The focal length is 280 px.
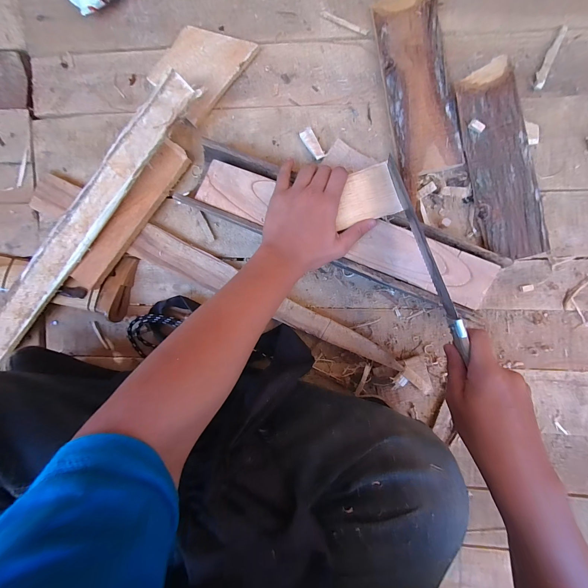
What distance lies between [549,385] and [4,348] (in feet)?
2.653

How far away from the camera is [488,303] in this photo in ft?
1.285

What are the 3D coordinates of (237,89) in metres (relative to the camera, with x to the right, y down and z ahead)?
(-0.082, -0.301, 0.404)

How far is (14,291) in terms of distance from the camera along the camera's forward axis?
1.338ft

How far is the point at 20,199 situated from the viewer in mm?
437

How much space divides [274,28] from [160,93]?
0.637 feet

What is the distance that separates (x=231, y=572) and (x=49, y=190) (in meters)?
0.535

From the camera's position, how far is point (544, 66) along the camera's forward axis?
36.8cm

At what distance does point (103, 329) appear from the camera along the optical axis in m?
0.441

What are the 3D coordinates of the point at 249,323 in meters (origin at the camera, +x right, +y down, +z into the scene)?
(-0.041, 0.027, 0.250)

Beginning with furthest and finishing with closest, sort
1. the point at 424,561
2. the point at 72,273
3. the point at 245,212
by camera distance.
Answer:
1. the point at 72,273
2. the point at 245,212
3. the point at 424,561

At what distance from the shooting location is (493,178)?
1.175 feet

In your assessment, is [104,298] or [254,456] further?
[104,298]

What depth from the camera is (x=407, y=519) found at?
8.65 inches

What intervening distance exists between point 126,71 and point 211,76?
0.143 meters

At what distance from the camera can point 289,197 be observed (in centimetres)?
31.6

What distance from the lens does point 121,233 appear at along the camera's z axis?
1.301 feet

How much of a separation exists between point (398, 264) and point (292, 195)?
6.03 inches

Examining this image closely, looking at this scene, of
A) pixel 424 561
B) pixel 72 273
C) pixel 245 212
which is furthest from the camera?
pixel 72 273

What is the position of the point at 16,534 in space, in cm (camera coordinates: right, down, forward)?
(-12.7, 11.1, 12.6)

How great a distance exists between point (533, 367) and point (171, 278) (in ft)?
1.793

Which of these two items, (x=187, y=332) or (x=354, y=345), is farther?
(x=354, y=345)

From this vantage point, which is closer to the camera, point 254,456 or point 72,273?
point 254,456
